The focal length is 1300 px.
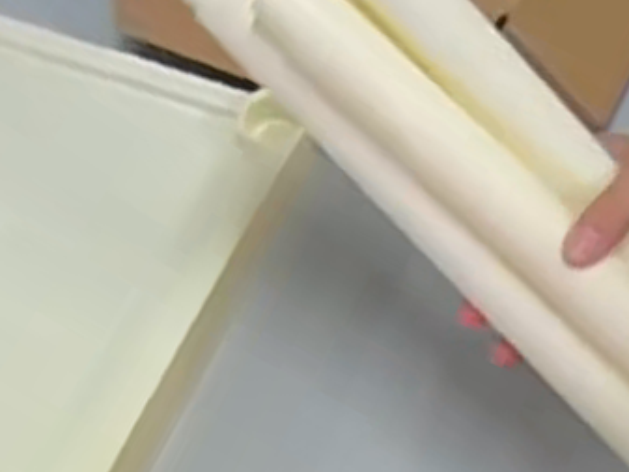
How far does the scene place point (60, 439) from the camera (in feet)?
2.151

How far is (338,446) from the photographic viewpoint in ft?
2.135

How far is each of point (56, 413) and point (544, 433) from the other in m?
0.244

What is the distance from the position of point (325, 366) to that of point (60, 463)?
136 millimetres

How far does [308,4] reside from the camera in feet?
1.648

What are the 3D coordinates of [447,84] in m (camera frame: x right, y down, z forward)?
(0.051, -0.059, 0.503)

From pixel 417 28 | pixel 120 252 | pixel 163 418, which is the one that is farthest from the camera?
pixel 120 252

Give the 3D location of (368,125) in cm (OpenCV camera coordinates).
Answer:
(2.1, -4.3, 51.3)

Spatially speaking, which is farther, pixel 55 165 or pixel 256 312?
pixel 55 165

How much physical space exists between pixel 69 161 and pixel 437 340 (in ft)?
0.786

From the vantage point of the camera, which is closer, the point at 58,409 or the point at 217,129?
the point at 58,409

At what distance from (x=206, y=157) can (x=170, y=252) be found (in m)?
0.061

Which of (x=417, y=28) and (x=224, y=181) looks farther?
(x=224, y=181)

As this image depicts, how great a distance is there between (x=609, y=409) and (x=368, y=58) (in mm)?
172

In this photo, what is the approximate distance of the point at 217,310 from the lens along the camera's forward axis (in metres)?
0.665

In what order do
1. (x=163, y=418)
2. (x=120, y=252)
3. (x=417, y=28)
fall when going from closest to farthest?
1. (x=417, y=28)
2. (x=163, y=418)
3. (x=120, y=252)

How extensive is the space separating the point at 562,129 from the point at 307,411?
223 millimetres

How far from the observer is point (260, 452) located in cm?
64.8

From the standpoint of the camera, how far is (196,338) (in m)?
0.661

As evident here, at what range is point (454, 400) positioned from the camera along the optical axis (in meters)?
0.654

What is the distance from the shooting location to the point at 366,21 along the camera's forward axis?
19.78 inches

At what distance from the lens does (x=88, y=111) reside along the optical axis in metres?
0.763

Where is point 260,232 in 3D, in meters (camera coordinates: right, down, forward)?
(-0.027, -0.002, 0.672)
